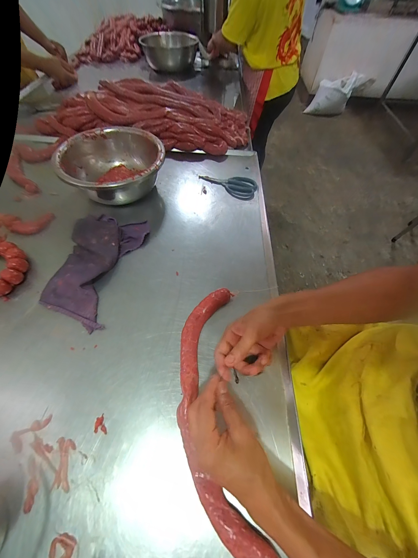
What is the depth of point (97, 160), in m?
0.573
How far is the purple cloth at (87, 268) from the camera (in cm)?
50.5
